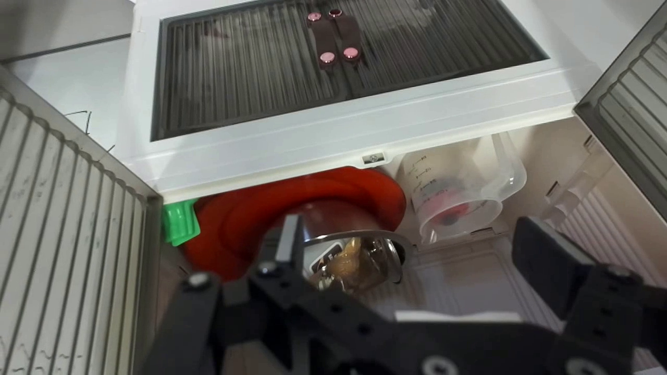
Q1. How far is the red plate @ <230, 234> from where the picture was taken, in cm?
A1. around 42.6 cm

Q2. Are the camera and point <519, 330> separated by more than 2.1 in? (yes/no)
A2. yes

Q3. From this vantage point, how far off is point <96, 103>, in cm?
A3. around 95.1 cm

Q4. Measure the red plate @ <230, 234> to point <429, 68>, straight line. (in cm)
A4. around 28.4 cm

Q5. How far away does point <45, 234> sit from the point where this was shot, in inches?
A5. around 9.1 in

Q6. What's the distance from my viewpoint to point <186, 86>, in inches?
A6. around 16.7 in

